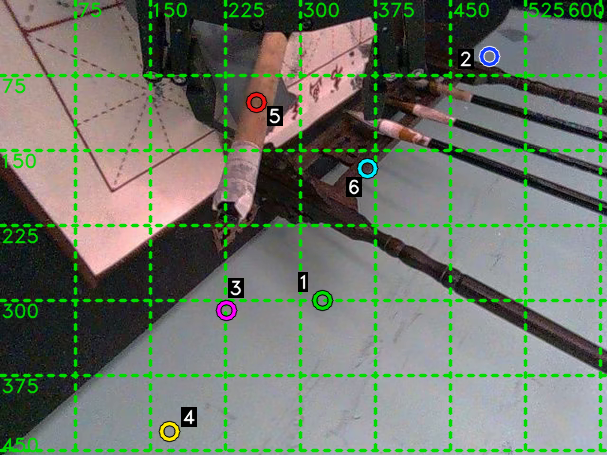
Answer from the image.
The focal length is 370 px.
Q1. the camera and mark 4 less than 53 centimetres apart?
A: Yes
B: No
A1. A

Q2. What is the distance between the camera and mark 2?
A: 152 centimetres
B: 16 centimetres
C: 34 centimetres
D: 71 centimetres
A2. D

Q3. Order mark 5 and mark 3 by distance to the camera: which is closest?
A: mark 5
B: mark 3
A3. A

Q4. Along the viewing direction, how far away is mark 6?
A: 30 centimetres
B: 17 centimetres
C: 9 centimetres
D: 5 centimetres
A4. A

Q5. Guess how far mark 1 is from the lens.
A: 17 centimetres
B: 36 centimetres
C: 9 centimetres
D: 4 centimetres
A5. B

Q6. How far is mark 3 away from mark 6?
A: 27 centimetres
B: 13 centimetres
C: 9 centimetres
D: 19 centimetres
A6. D

